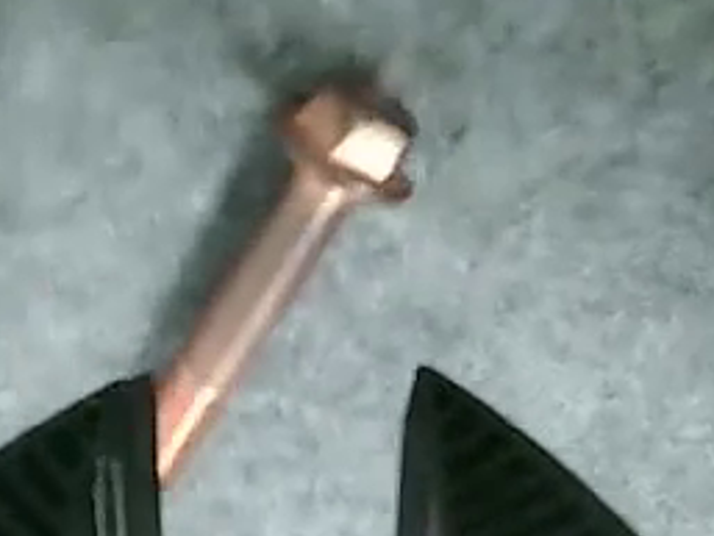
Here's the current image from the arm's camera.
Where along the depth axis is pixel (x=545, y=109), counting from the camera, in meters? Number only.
0.175
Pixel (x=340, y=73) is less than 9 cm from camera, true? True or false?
false
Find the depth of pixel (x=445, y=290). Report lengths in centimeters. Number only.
18.6
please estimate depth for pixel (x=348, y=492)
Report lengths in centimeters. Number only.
19.9
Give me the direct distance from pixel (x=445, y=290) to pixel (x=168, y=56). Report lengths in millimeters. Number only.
54
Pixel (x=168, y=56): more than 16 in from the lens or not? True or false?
false
